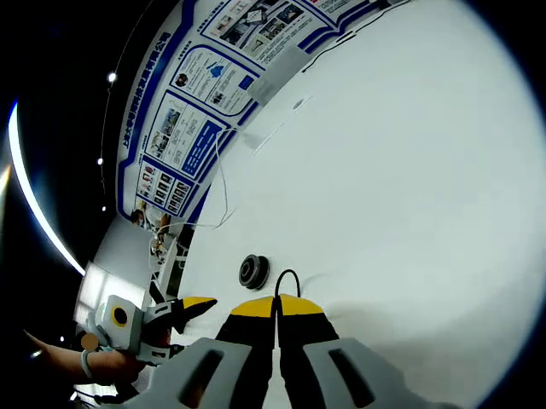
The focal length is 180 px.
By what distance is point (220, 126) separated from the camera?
2.079 metres

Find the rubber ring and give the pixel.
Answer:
(287,276)

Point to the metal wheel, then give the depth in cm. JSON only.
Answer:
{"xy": [253, 271], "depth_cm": 19.7}

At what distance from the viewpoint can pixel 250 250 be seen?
0.872 ft

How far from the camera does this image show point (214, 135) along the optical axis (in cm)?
216.4

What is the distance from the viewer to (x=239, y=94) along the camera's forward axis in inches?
69.96

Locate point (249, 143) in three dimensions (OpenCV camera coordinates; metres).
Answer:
(-0.078, -0.195, 0.495)

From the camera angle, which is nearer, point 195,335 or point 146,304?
point 195,335

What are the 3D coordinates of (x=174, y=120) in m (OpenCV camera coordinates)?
(-1.363, -1.204, 1.908)

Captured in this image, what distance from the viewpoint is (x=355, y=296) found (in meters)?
0.110

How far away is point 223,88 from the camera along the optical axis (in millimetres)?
1689

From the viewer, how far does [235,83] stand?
1.659 metres

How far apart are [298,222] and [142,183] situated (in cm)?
356.9

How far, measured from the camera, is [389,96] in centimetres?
16.1

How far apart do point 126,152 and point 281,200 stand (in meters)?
3.351

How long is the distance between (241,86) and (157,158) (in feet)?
5.621

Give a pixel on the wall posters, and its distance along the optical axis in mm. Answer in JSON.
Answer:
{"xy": [192, 128], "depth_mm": 2039}

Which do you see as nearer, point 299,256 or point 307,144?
point 299,256

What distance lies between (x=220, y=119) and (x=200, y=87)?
525mm

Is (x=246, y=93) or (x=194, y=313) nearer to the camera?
(x=194, y=313)
